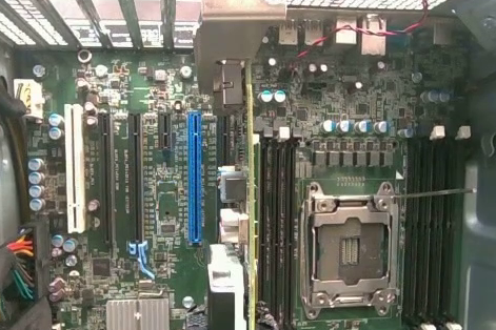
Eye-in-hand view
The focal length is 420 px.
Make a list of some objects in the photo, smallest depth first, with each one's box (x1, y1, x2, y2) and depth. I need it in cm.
1. white pci slot: [64, 104, 86, 233], 27.9 cm
2. black ram slot: [98, 114, 115, 246], 28.7 cm
3. blue pcie slot: [187, 111, 202, 244], 28.8 cm
4. black ram slot: [158, 112, 172, 150], 28.8 cm
5. black ram slot: [128, 114, 144, 242], 28.9 cm
6. black ram slot: [273, 142, 287, 326], 30.5 cm

